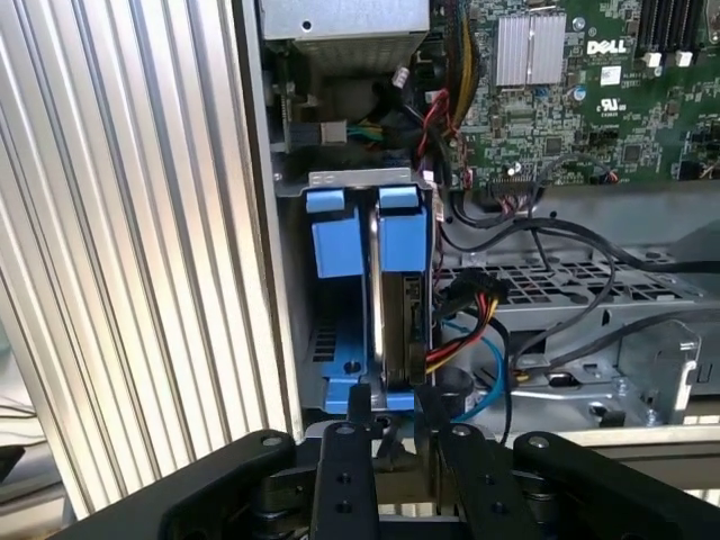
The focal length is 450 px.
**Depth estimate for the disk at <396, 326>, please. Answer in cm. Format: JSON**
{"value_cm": 22.3}

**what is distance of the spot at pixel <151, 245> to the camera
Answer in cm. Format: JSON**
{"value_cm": 37.8}

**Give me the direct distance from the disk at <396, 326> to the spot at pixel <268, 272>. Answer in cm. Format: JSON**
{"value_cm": 7.0}

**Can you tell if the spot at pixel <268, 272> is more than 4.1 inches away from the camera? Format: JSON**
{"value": true}

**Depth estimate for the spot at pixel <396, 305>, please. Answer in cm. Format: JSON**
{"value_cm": 21.9}

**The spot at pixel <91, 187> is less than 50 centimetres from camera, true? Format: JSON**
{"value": true}

